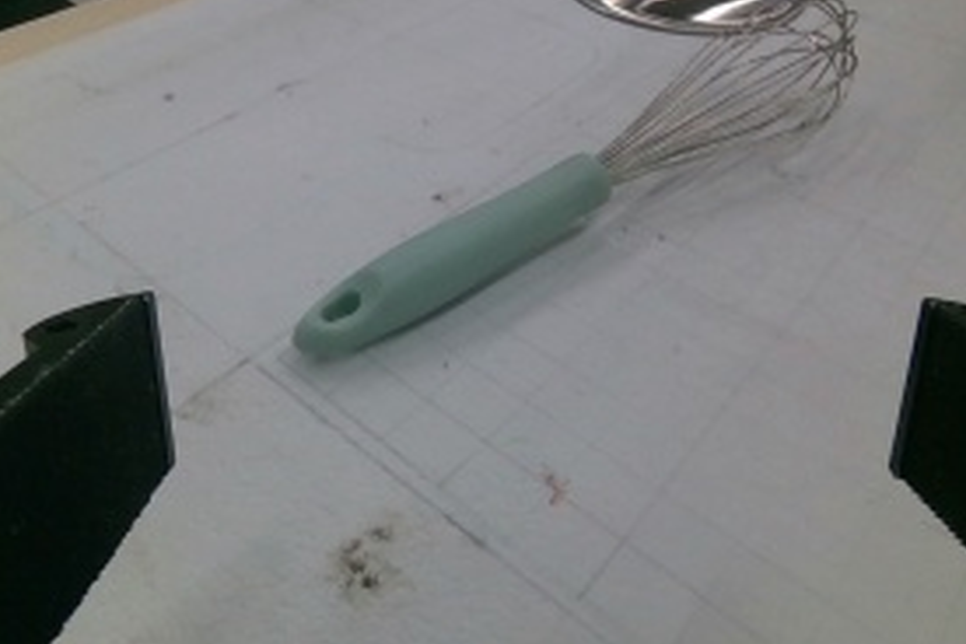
Which piece, right or left, would the whisk located at <761, 82> land in if the picture were sliced top to bottom at a point between the mint-green handle located at <484, 239> and the whisk located at <761, 82>? Answer: Right
Taking image rows numbered from the top, is the row of the whisk located at <761, 82> minus the row of the mint-green handle located at <484, 239> negative or positive? Answer: Negative
Coming at the whisk located at <761, 82> from the side opposite the mint-green handle located at <484, 239>: is that the left or right in the camera image? Answer: Right
By the rule that equal-sized things look smaller with distance, which of two equal-sized objects at these positions would seem smallest, the whisk located at <761, 82> or the mint-green handle located at <484, 239>? Answer: The whisk
